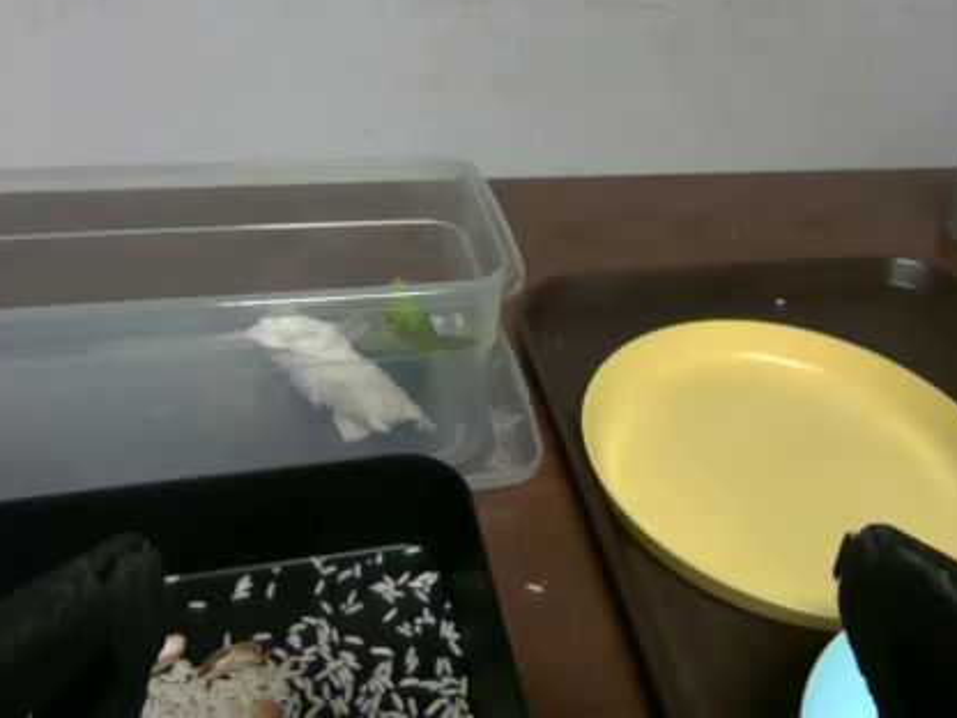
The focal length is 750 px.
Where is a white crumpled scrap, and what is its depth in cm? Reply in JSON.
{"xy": [332, 360], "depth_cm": 28.3}
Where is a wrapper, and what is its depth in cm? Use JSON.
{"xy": [412, 321], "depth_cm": 28.1}
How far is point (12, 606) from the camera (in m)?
0.071
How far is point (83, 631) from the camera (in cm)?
7.8
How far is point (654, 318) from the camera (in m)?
0.443
